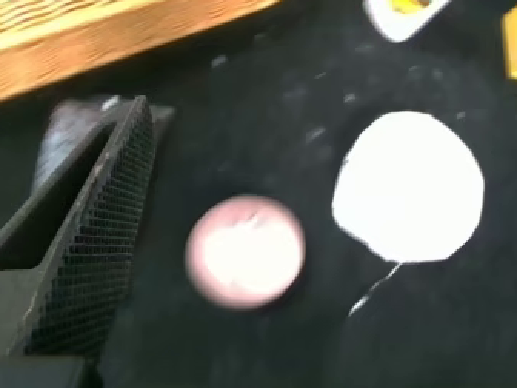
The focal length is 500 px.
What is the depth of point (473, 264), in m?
0.380
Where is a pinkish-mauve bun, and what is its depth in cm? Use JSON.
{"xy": [246, 248], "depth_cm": 28.1}
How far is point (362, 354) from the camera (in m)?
0.329
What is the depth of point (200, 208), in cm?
33.1
